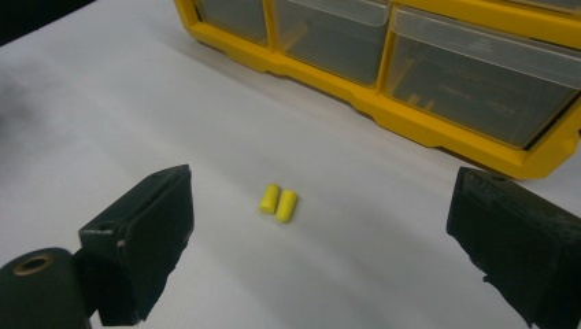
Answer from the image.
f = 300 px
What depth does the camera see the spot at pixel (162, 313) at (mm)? 199 mm
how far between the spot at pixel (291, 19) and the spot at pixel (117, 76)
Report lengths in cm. 22.6 cm
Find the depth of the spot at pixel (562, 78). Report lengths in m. 0.162 m
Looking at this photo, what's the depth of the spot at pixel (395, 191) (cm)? 23.7 cm
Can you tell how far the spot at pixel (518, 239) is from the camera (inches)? 2.7 in
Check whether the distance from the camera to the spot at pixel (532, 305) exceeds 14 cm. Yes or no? no
